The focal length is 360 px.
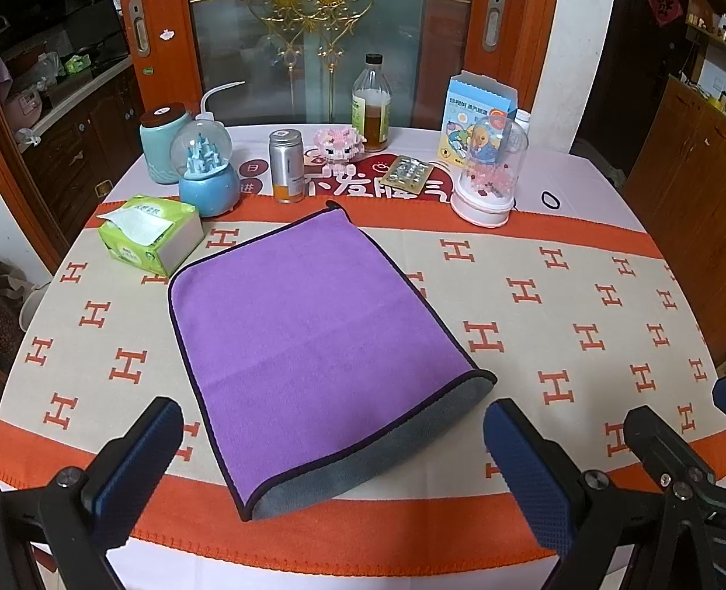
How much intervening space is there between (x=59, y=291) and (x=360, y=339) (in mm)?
473

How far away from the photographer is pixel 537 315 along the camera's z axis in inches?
17.92

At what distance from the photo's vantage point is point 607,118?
2279 mm

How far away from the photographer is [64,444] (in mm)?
282

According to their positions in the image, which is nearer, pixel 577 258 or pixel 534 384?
pixel 534 384

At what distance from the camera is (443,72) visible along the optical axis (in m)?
0.714

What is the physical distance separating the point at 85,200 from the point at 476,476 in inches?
69.26

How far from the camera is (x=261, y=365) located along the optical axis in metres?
0.376

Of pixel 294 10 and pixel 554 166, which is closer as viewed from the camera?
pixel 294 10

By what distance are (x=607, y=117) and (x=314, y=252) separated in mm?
3184

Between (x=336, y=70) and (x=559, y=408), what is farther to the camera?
(x=336, y=70)

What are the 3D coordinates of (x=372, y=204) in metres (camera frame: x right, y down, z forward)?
(0.016, -0.147, 0.571)

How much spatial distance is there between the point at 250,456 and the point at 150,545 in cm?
14.7

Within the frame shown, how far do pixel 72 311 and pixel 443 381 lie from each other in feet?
1.680

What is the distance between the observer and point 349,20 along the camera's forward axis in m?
0.601

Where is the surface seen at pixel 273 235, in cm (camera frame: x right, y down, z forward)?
(-12.7, -8.6, 50.0)

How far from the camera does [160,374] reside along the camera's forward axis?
14.13 inches

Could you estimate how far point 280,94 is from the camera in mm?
757

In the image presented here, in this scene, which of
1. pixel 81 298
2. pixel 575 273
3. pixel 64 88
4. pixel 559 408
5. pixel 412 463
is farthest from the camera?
pixel 64 88

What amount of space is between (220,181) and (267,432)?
37.1 cm

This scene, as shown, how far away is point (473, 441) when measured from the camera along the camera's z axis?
1.130 feet

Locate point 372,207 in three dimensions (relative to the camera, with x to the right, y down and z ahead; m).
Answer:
(0.017, -0.140, 0.566)

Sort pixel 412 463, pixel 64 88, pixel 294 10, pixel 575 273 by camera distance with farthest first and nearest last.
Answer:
pixel 64 88, pixel 294 10, pixel 575 273, pixel 412 463
